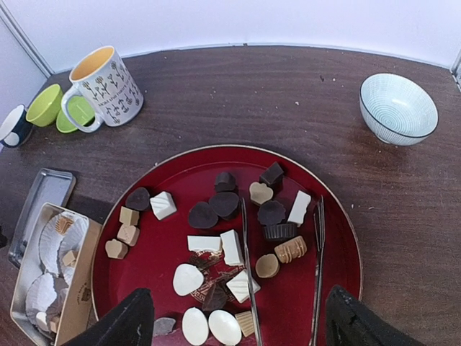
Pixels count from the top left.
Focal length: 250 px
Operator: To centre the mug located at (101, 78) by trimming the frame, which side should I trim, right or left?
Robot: Right
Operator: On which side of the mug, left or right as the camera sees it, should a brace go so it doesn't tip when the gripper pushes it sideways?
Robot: Left
